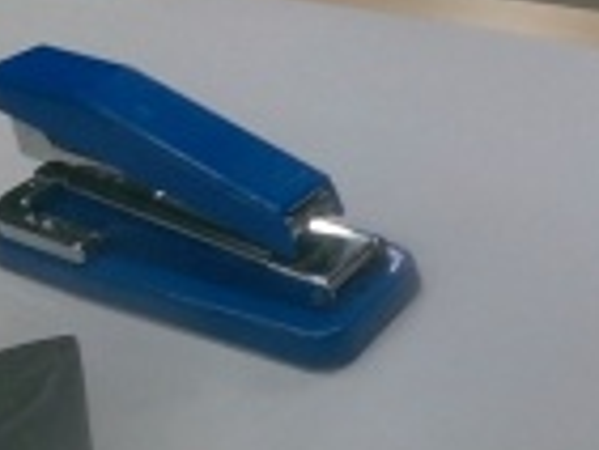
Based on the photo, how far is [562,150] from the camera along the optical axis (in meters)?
0.322

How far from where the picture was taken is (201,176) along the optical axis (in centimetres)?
25.0

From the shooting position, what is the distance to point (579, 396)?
0.708ft

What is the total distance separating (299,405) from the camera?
22.8 centimetres

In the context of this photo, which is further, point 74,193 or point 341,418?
point 74,193

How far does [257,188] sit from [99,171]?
6.4cm

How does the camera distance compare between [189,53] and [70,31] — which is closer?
[189,53]

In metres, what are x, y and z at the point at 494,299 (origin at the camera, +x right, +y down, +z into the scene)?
(0.055, 0.021, 0.254)

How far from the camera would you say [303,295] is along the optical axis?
0.798 feet

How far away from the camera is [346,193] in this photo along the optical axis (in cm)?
31.4

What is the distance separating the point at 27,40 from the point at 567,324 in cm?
32.8

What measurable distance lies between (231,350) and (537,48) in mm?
225

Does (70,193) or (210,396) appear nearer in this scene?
(210,396)

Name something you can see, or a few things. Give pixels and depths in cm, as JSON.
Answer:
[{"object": "stapler", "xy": [193, 201], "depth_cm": 25.6}]

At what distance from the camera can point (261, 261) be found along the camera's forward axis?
250mm

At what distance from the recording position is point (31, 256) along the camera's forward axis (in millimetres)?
288

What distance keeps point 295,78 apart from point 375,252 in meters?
0.161

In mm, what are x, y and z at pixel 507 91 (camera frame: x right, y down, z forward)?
(84, -54, 370)
